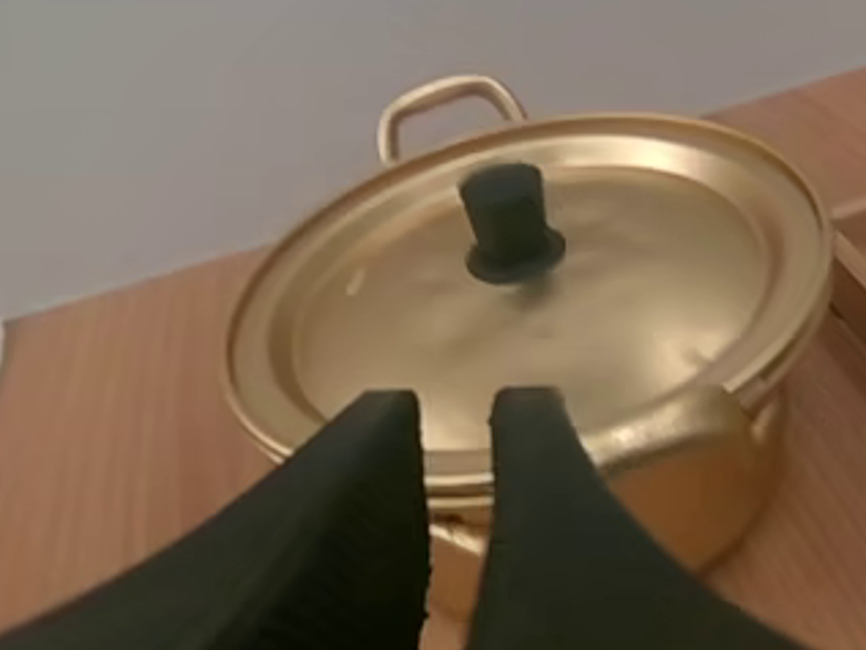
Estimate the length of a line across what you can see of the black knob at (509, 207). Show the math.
Real size ≈ 3.2 cm
Endpoints: (505, 162), (518, 281)
Size in pixels = √((518 - 505)² + (281 - 162)²) = 120 px
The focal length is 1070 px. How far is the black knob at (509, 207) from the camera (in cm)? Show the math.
Distance = focal length × real size / size in pixels = 1070 × 3.2 / 120 = 28.5 cm
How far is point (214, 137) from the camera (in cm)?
46.9
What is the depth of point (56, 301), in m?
0.483
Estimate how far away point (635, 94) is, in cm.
51.4
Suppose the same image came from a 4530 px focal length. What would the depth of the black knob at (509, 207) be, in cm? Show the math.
Distance = focal length × real size / size in pixels = 4530 × 3.2 / 120 = 120.8 cm
